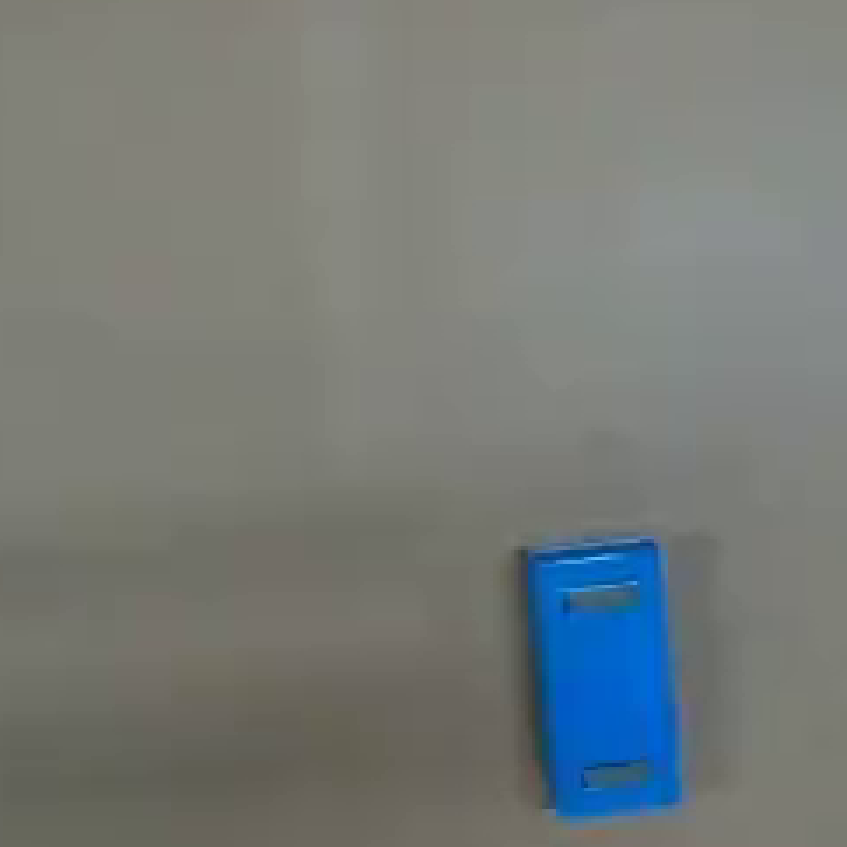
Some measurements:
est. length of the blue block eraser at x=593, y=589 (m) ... 0.108
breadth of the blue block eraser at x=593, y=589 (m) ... 0.052
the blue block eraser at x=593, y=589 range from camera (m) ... 0.539
